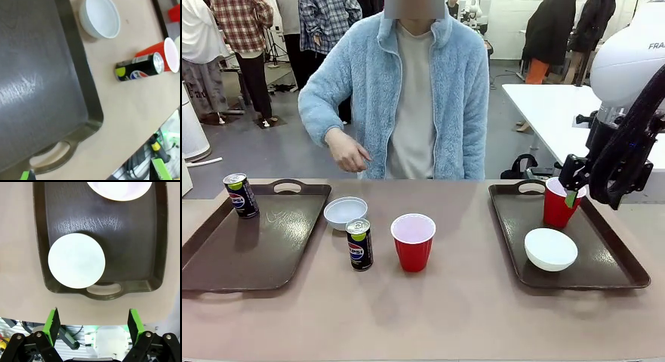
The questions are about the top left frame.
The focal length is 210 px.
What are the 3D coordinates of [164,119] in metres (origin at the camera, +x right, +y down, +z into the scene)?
(0.263, 0.105, 0.710)

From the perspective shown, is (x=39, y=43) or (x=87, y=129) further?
(x=87, y=129)

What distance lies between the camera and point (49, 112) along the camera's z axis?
372 mm

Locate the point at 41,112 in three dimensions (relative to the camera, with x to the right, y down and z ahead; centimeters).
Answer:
(-8.4, 4.0, 36.0)

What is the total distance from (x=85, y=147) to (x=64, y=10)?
284 mm

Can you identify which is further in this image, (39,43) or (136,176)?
(136,176)

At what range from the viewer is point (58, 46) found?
403 millimetres

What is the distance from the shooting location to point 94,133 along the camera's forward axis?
1.357 ft

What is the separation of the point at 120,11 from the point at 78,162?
0.43 m

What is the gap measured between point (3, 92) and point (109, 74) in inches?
10.88

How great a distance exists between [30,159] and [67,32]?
0.833ft

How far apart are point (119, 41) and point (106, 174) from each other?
0.34m

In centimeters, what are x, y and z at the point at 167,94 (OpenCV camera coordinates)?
(28.8, 1.5, 75.1)

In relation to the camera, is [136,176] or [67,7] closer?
[67,7]

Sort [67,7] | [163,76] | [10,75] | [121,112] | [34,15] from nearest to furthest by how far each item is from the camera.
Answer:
1. [10,75]
2. [34,15]
3. [67,7]
4. [121,112]
5. [163,76]

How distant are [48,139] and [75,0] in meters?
0.31

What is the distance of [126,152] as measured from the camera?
52.4 centimetres

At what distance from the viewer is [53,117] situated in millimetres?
378

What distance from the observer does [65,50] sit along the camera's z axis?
1.361 feet

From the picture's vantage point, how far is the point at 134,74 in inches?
19.56

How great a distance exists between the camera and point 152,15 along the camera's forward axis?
2.462 ft

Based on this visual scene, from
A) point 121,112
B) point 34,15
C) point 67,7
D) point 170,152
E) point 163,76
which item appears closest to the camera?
point 34,15

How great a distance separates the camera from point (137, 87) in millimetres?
596
